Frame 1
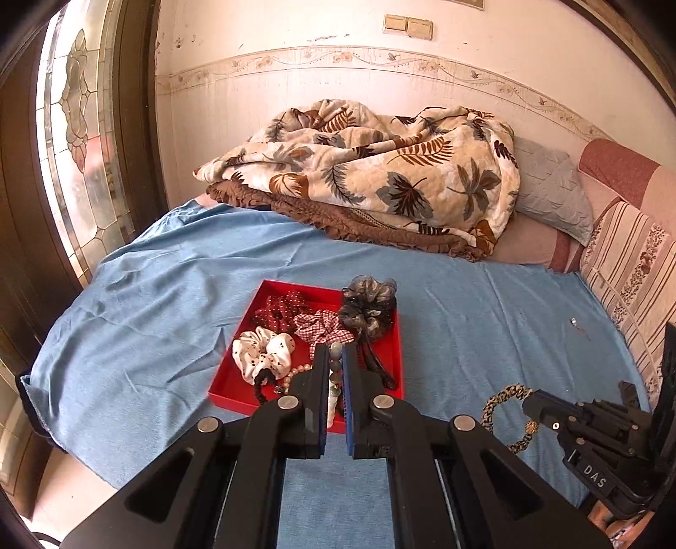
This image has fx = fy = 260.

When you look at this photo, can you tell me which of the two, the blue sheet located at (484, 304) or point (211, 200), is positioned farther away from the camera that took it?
point (211, 200)
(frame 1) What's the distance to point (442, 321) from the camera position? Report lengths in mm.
451 mm
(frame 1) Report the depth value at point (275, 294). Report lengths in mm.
458 mm
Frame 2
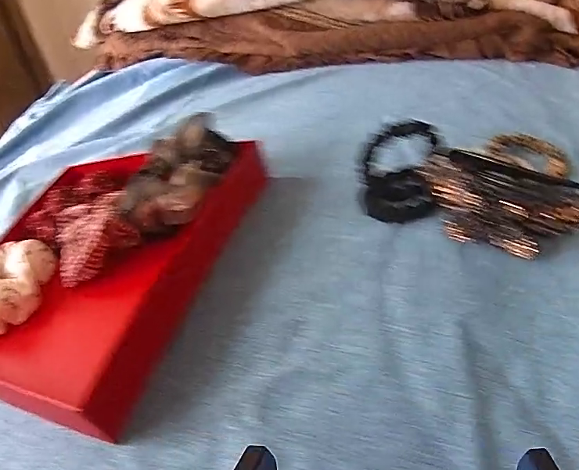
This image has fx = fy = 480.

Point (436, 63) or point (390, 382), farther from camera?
point (436, 63)
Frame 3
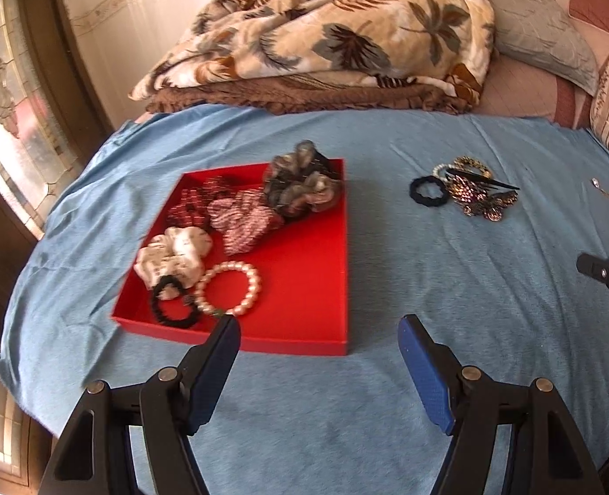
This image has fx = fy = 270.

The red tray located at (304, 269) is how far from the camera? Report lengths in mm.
271 mm
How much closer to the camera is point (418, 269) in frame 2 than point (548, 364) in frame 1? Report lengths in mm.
98 mm
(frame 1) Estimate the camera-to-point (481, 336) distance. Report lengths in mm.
424 mm
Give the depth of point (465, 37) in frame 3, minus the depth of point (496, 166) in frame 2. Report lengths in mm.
87 mm
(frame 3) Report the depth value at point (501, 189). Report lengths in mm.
299 mm
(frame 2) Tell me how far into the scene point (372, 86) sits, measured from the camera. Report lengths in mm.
478 mm
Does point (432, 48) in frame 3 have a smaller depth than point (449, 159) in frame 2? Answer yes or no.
no
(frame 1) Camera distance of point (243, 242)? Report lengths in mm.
596 mm
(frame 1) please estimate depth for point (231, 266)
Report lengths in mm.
521 mm
